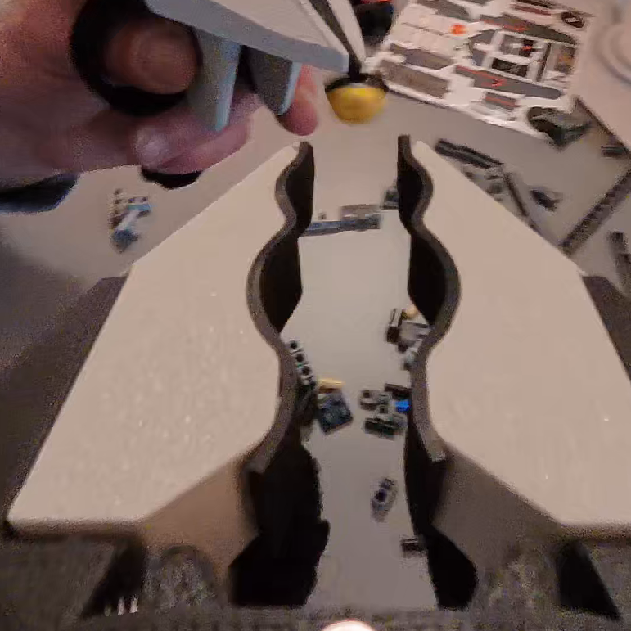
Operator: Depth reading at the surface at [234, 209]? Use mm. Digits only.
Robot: 107
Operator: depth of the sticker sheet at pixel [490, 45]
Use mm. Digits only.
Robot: 485
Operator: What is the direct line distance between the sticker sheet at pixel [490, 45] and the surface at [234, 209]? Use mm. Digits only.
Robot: 453
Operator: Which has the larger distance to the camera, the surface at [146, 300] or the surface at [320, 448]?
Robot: surface at [320, 448]
